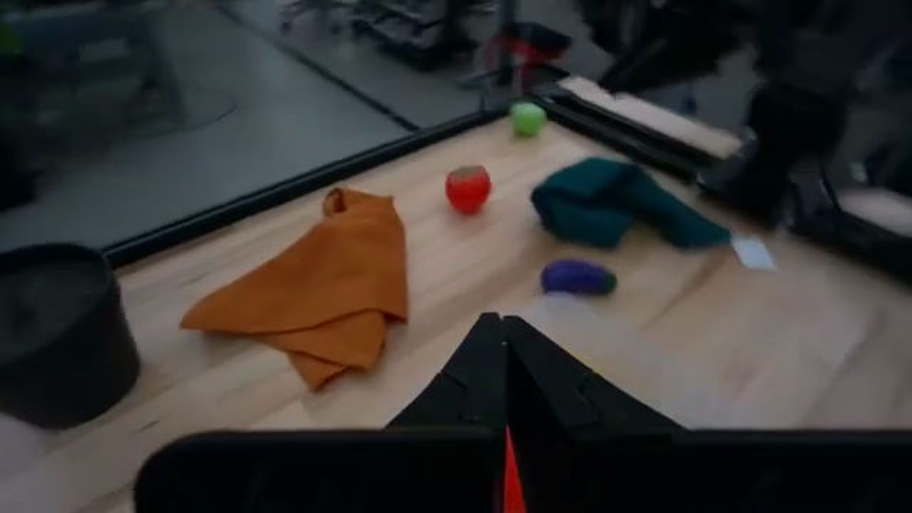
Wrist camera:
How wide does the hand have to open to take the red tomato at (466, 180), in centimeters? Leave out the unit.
5.1

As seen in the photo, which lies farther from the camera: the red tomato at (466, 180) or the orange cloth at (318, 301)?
red tomato

